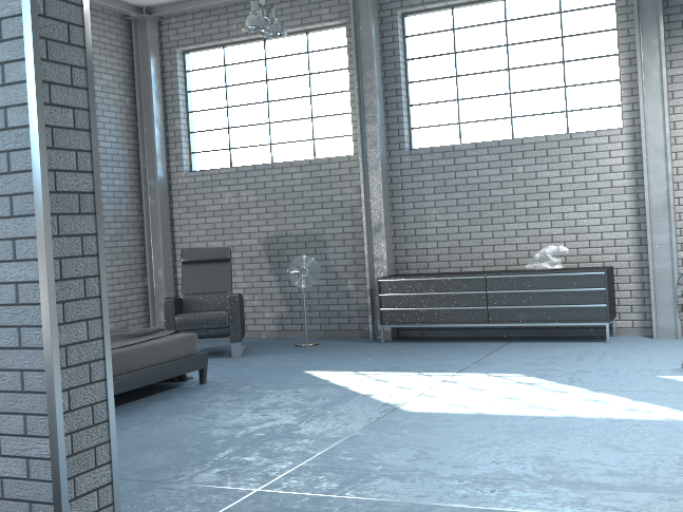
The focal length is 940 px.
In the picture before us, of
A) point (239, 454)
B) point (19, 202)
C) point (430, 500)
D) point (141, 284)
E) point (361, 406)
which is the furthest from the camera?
point (141, 284)

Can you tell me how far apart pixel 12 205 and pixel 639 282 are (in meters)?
7.44

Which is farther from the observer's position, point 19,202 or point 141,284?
point 141,284

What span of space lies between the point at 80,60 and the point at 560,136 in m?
7.07

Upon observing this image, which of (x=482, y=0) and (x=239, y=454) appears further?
(x=482, y=0)

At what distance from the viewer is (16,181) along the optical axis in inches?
117

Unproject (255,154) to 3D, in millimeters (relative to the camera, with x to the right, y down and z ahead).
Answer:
(-1013, -1200, 11022)

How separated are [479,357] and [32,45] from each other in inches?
240

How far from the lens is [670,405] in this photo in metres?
5.91

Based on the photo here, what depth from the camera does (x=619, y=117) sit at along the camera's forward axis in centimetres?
947

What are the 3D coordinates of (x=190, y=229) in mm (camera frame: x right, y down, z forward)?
(-1821, -318, 11184)

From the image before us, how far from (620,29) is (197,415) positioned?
18.7 ft

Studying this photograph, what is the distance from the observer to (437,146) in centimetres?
1013

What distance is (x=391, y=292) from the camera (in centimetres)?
970

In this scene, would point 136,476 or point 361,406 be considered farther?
point 361,406

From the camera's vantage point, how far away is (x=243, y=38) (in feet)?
35.6

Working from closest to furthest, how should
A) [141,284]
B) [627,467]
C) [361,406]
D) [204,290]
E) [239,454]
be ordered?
[627,467] < [239,454] < [361,406] < [204,290] < [141,284]

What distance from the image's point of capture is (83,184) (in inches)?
123

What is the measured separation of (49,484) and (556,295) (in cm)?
679

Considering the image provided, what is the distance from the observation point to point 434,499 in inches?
162

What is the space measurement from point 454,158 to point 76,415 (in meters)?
7.33

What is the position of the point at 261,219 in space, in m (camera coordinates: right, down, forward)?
(-0.93, -0.43, 10.81)

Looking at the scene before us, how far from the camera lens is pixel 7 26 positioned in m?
2.95
